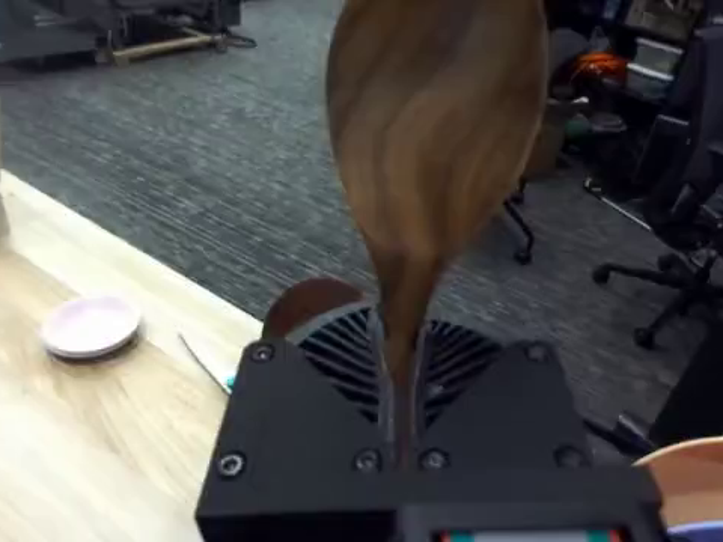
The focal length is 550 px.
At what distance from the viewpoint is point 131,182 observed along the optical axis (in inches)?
105.48

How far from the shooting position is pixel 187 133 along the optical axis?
322.7cm

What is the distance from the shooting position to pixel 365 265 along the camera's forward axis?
7.586 ft

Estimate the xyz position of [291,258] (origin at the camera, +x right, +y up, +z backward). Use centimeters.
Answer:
(-28.6, 5.3, -229.8)

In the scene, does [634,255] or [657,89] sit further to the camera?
[657,89]

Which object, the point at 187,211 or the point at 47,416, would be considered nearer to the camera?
the point at 47,416

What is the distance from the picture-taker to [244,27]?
551.5 centimetres

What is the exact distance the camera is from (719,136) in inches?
69.78

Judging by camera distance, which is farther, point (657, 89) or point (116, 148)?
point (657, 89)

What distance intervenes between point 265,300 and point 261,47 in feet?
11.929

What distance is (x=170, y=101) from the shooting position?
3.601 meters

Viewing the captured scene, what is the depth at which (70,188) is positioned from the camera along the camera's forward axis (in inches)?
100.91

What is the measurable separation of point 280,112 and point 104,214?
162.2 cm

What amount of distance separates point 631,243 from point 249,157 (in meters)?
2.072

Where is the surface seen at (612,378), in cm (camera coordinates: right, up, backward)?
(88.2, -37.9, -189.2)

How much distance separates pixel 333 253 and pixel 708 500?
2.087m

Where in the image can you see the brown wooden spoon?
(428, 151)

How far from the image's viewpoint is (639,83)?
3.363 m
